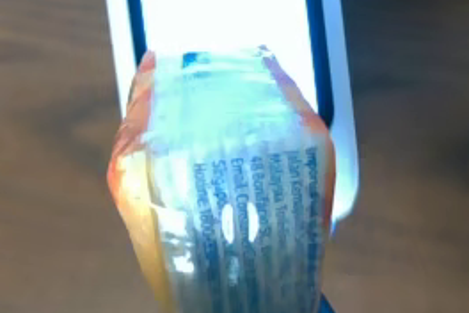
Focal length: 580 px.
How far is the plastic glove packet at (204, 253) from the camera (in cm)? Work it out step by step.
Actual span ≈ 2.3 cm
Edges: (135, 253), (322, 253)
Span in pixels = 322 − 135 = 187 px
Depth = focal length × actual span ÷ span in pixels = 580 × 2.3 ÷ 187 = 7.1 cm
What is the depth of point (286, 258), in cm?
7.1
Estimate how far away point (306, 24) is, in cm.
21.8
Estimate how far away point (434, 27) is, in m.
0.30
